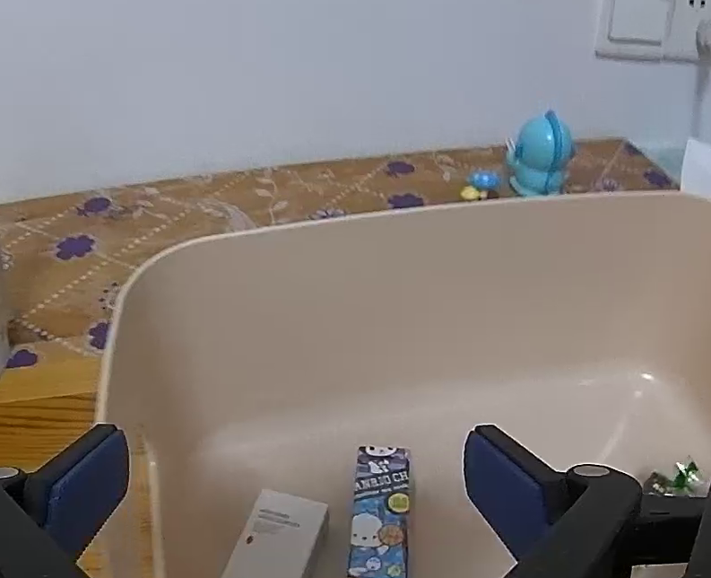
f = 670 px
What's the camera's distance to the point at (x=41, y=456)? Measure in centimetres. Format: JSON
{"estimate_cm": 30.8}
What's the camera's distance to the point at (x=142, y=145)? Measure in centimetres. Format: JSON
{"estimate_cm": 50.7}
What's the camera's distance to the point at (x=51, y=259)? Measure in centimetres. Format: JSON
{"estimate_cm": 43.7}
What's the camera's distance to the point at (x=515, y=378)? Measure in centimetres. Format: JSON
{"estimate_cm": 34.8}
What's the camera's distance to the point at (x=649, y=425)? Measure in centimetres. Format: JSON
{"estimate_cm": 33.8}
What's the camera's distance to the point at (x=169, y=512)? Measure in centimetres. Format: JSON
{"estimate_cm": 24.4}
